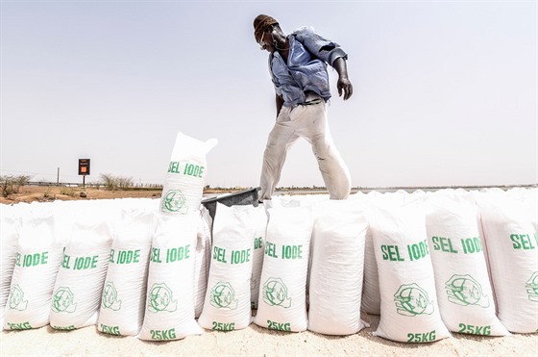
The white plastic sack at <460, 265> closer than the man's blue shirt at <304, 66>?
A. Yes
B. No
A

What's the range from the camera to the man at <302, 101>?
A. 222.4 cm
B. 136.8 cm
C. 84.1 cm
A

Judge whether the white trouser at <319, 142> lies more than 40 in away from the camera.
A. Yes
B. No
A

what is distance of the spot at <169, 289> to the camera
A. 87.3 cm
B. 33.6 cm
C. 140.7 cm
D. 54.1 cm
C

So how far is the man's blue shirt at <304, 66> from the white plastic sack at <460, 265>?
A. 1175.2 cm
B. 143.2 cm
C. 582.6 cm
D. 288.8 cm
B

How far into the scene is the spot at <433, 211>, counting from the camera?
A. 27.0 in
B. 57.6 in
B

